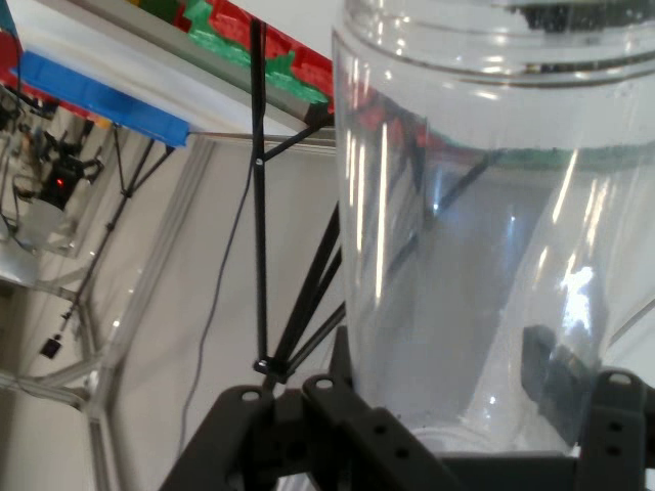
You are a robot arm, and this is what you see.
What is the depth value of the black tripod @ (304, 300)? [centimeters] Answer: 91.9 centimeters.
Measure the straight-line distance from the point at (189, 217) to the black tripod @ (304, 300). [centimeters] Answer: 190.0 centimeters.
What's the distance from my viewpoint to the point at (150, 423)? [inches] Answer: 88.4 inches.
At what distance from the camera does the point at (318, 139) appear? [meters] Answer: 1.596 meters.
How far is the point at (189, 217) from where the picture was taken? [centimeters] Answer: 272.0 centimeters.
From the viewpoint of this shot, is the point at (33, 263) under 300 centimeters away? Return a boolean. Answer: True
